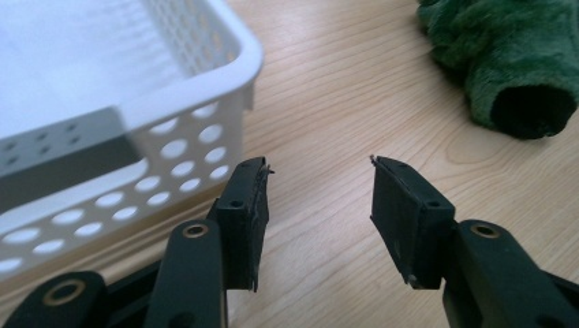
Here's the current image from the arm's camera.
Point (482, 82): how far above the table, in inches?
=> 1.2 in
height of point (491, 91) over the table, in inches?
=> 1.2 in
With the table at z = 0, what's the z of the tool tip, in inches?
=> 1.5 in
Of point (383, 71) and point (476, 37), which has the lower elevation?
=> point (383, 71)
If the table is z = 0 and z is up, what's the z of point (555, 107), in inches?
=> 0.9 in
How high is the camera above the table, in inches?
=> 5.3 in
